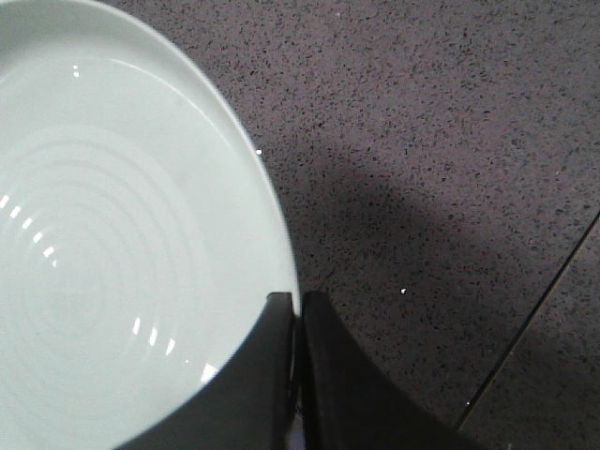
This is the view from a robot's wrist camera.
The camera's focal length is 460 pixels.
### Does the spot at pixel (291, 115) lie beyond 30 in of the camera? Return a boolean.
False

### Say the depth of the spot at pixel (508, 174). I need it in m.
The spot at pixel (508, 174) sits about 0.265 m away.

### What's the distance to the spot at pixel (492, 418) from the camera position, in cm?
23.1 cm, roughly.

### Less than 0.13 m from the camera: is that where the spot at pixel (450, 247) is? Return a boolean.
False

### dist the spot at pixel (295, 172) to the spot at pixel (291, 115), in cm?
I get 4.2 cm.

